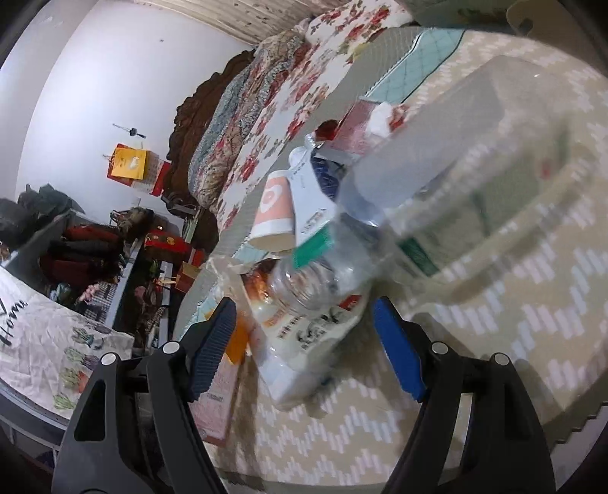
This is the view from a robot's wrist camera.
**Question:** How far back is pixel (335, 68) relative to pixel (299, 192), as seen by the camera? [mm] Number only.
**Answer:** 383

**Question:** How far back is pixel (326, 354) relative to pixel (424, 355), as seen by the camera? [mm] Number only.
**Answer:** 69

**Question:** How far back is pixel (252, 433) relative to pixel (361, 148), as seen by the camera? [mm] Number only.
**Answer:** 32

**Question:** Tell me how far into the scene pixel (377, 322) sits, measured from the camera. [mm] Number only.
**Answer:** 107

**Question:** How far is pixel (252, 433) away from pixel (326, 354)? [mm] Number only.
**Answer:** 176

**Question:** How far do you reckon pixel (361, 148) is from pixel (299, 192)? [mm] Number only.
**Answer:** 63

